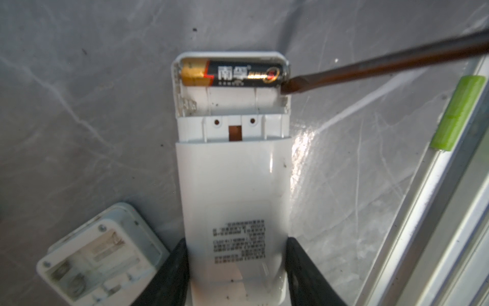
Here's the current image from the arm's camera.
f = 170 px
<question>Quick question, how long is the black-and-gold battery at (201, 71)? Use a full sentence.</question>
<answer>In real life, the black-and-gold battery at (201, 71) is about 1.7 inches long.</answer>
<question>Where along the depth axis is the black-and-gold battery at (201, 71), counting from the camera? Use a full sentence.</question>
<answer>The camera is separated from the black-and-gold battery at (201, 71) by 2.8 inches.</answer>
